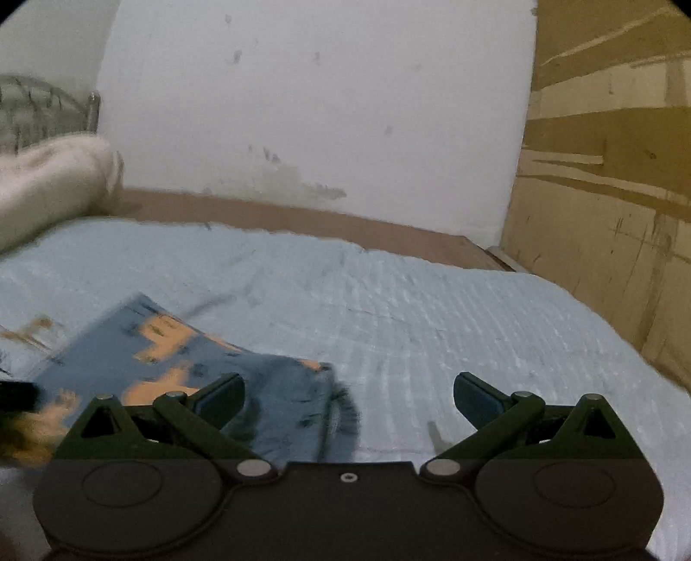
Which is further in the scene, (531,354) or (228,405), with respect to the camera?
(531,354)

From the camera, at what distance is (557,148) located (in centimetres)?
89.7

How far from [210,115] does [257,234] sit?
42.56 inches

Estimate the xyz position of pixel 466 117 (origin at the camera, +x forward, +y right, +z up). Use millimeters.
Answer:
(1189, 509, 785)

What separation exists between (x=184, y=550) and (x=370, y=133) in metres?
1.429

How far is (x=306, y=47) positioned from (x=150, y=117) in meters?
0.854

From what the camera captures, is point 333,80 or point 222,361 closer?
point 222,361

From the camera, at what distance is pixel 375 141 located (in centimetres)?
126.6

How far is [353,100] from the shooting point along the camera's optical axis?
3.935 ft

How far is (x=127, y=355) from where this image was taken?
0.203 m

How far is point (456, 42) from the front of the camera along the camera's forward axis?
3.449ft

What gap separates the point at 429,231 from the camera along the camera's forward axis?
1.353 metres

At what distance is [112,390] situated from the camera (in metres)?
0.166

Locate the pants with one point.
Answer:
(173, 367)

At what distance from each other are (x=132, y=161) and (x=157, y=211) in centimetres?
75.3

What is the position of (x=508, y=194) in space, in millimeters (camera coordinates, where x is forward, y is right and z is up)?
(1302, 725, 469)

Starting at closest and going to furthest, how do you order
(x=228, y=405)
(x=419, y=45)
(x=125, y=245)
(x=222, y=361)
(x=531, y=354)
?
1. (x=228, y=405)
2. (x=222, y=361)
3. (x=531, y=354)
4. (x=125, y=245)
5. (x=419, y=45)

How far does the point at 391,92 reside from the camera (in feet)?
3.863
